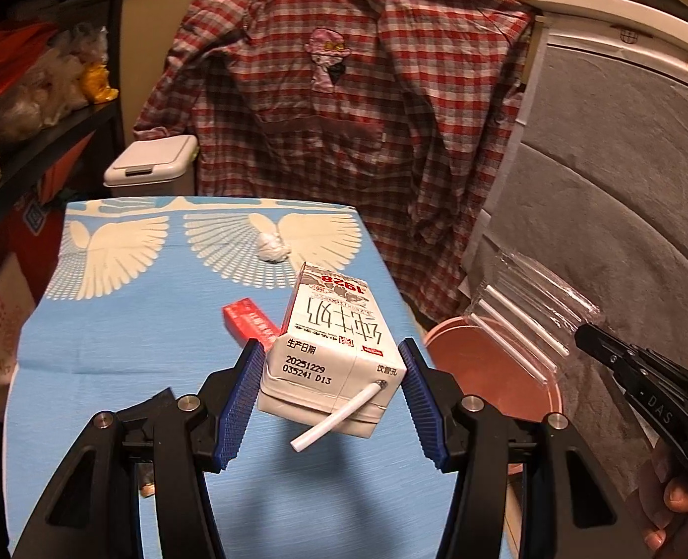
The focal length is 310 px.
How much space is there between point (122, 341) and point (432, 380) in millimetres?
307

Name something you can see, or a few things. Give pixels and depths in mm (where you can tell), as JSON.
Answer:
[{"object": "blue table", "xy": [134, 341], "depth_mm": 258}, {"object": "plaid shirt", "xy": [357, 118], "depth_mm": 590}, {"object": "wrapper", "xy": [526, 322]}, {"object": "white lidded bin", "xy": [154, 168], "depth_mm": 492}, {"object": "pink bin", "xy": [481, 371], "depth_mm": 489}]

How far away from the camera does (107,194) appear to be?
1.642ft

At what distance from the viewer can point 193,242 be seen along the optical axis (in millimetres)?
386

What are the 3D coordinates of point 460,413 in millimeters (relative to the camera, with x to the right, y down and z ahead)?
(32, 37, 74)

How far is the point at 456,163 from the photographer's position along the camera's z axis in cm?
50.1

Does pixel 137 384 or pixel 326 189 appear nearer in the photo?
pixel 137 384

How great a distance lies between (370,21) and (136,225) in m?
0.585

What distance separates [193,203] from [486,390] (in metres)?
0.592

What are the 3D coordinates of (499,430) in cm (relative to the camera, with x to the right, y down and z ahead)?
(4.0, 3.9, 6.5)

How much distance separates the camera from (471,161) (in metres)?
0.495

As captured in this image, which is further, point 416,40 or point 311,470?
point 416,40

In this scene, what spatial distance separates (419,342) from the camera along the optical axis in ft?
1.081

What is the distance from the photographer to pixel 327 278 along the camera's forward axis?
169 mm

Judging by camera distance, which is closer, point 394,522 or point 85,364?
point 394,522

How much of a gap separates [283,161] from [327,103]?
7.77 inches

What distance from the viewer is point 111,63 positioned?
43.0cm

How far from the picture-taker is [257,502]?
183mm
